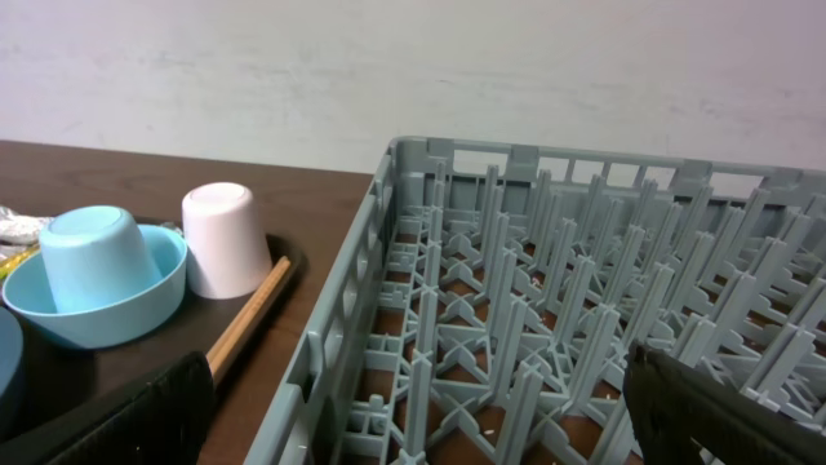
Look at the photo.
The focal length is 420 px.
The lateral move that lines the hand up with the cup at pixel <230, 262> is 151 mm to the left.
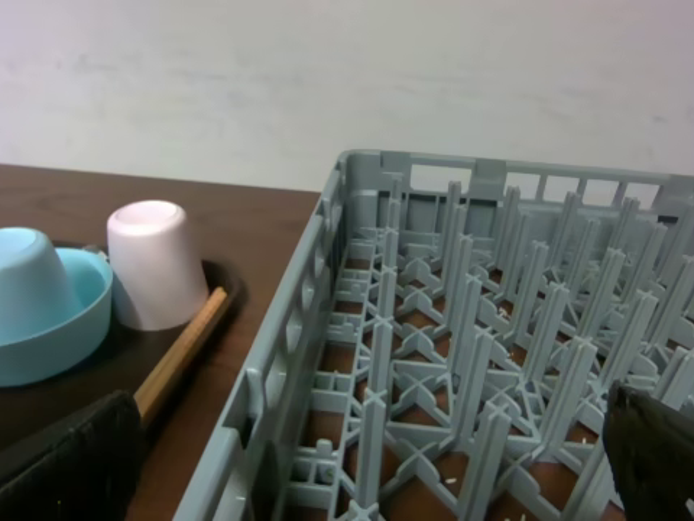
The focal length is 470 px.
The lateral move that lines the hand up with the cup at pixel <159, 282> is 151 mm to the left.
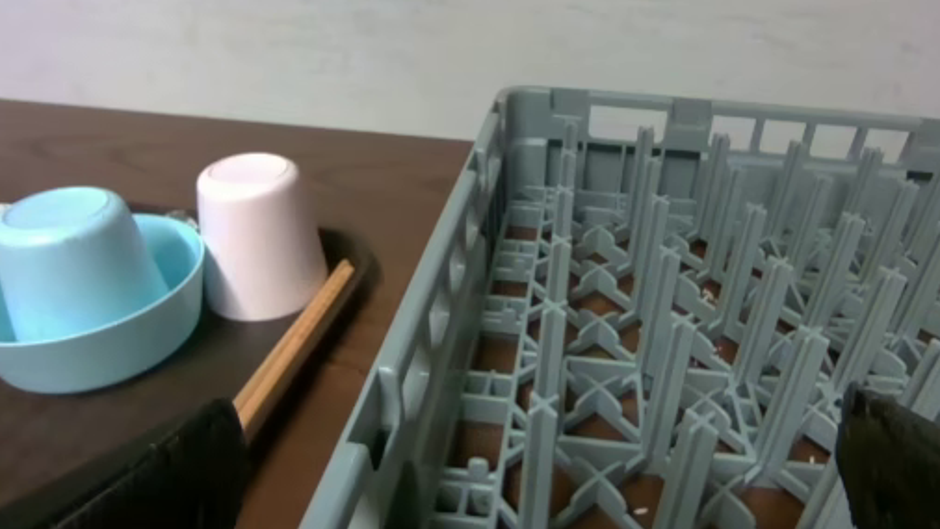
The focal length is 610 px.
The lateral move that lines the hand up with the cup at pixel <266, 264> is 152 mm to the left.
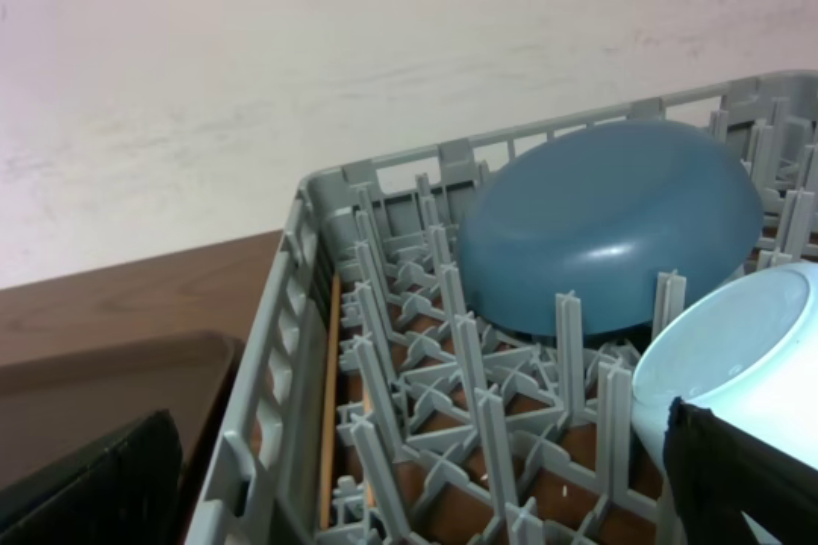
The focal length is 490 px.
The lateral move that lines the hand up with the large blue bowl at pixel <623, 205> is 117 mm to the right.
